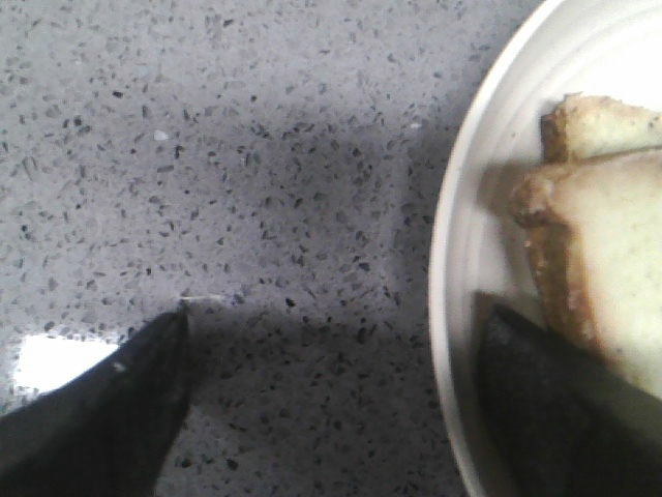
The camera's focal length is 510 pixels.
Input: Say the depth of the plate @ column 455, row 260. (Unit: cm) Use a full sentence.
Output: The depth of the plate @ column 455, row 260 is 12.0 centimeters.
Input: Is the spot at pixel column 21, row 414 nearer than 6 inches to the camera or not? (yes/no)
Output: yes
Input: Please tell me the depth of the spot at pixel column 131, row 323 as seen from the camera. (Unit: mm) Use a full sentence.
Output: The camera is separated from the spot at pixel column 131, row 323 by 125 millimeters.
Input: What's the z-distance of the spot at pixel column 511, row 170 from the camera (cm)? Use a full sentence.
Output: The distance from the camera to the spot at pixel column 511, row 170 is 13.6 centimeters.
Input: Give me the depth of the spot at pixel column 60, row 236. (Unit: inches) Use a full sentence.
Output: In camera coordinates, the spot at pixel column 60, row 236 has a depth of 4.9 inches.
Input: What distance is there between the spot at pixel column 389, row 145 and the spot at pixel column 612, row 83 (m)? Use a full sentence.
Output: The spot at pixel column 389, row 145 and the spot at pixel column 612, row 83 are 0.064 meters apart.
